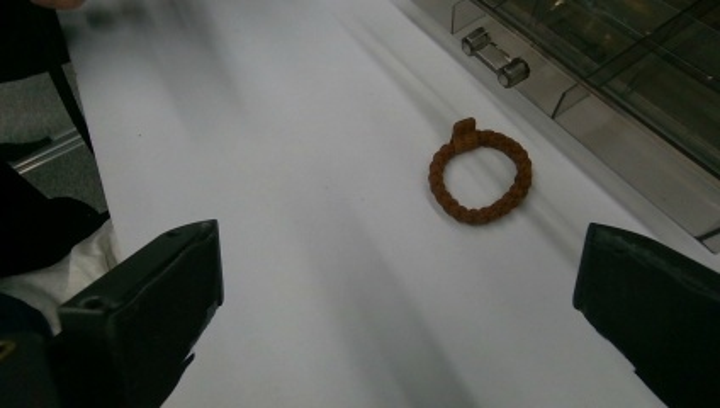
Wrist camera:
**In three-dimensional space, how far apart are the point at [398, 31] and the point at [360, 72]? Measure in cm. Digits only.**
4.2

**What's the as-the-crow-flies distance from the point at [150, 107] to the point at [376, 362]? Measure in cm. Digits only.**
22.1

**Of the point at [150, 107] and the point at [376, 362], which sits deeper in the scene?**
point at [150, 107]

